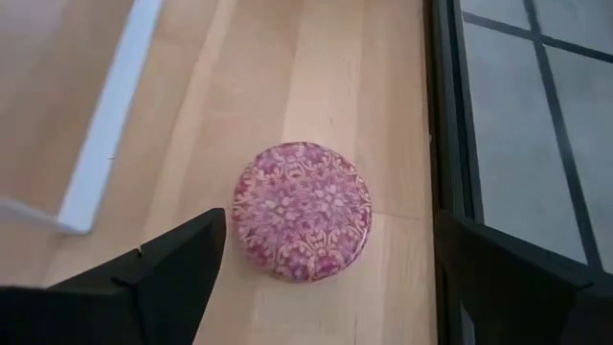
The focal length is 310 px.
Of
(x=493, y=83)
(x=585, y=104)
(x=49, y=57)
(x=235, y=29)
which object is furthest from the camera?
(x=585, y=104)

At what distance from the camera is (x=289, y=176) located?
0.460 ft

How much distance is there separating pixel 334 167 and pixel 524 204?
1.53 meters

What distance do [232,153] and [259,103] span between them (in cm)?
3.9

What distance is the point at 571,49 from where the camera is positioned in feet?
5.87

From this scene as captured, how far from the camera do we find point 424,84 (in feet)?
0.76

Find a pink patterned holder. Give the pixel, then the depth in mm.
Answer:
(302, 211), 136 mm

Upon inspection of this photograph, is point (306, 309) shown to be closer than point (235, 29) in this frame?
Yes

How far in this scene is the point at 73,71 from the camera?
0.17 metres

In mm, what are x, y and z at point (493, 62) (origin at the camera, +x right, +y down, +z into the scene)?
(979, -566, 1594)

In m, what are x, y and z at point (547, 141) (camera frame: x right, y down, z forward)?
(1.191, -0.152, 1.509)

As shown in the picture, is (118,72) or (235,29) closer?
(118,72)

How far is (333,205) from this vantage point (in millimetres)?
140

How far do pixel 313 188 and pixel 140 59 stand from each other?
0.443 ft

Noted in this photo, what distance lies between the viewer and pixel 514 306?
0.235 feet

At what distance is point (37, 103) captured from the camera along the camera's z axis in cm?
16.5

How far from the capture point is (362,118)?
8.22 inches

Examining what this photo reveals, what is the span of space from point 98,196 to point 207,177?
0.05 m
